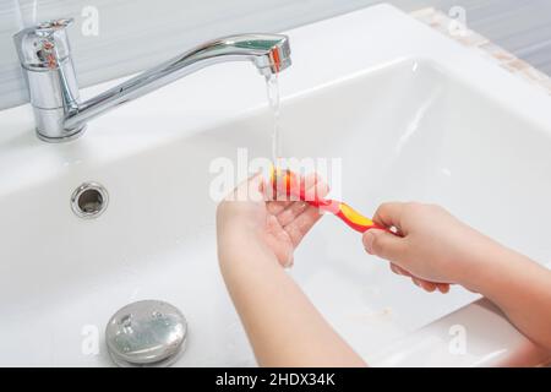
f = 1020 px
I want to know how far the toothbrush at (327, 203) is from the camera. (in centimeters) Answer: Around 86 cm
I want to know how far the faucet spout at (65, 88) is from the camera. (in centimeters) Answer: Around 84 cm
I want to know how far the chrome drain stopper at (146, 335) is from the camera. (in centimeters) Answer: Around 86 cm
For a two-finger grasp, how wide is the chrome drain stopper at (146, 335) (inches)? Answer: Around 3 in
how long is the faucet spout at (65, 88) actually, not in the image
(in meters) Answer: Around 0.21 m
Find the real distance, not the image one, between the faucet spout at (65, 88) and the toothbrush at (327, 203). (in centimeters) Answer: Around 24 cm
